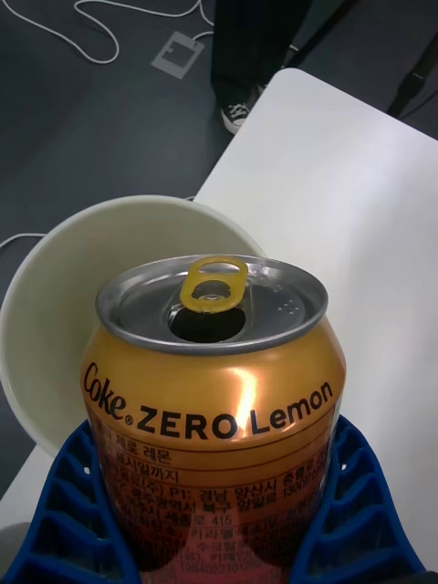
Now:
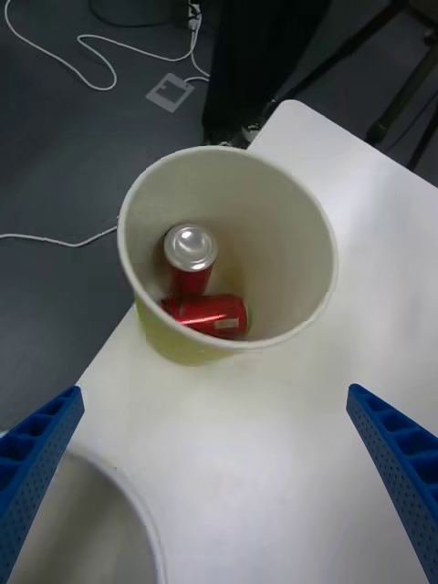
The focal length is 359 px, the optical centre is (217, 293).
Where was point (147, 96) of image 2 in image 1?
[153, 63]
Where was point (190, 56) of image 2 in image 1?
[197, 7]
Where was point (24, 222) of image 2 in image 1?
[37, 219]
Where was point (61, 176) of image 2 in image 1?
[70, 166]
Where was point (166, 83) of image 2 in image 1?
[173, 45]
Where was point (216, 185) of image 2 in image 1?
[150, 234]
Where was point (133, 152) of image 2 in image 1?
[141, 131]
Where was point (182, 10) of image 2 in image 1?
out of view
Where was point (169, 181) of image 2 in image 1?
[83, 244]
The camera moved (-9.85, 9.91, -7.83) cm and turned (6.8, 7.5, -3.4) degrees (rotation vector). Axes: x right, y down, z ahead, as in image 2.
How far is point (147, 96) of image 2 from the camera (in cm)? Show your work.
Match in image 1: (153, 63)
Lens distortion: small
Without the rotation = (153, 63) rotated by (-6.8, -7.5, 3.4) degrees = (121, 109)
Parallax in x = 121 - 147 = -26 px
Pixels from centre = 121 - 217 = -96 px
Depth = (focal length × move right - pixels from centre × move ahead) / parallax = (359 × (-9.85) - (-96) × (-7.83)) / (-26) = (-3536.15 - 751.68) / (-26) = -4287.83 / (-26) = 164.9 cm
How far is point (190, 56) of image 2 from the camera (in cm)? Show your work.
Match in image 1: (197, 7)
Lens distortion: too large to triangulate
Depth ≈ 181.2 cm
